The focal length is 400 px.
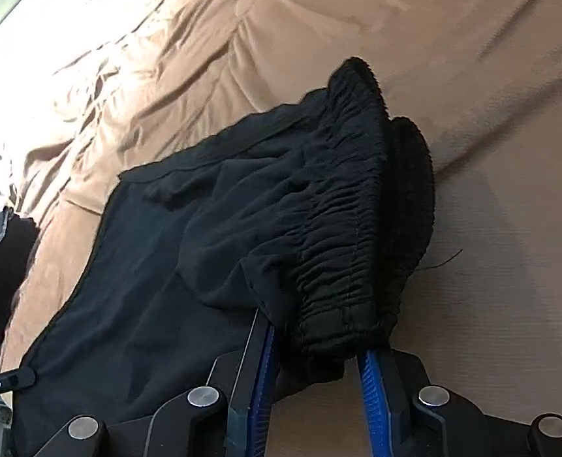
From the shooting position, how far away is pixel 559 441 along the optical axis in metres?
0.056

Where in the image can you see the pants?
(166, 292)

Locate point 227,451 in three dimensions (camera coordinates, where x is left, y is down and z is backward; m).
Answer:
(0.011, 0.041, -0.069)

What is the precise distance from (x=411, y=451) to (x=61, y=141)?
77.1cm

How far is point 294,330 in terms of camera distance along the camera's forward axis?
0.115 m

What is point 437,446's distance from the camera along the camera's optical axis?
6.6 centimetres

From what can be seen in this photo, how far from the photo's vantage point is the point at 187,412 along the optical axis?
2.93 inches

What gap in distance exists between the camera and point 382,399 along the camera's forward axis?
0.261ft

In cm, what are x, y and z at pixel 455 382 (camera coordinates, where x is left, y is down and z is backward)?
(-7.2, 6.5, -15.5)

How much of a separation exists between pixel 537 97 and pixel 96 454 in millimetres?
222

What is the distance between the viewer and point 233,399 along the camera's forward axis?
0.081 m

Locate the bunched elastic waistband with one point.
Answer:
(348, 234)

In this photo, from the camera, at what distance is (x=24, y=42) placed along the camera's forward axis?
100.6 centimetres

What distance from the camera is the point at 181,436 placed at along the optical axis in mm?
67
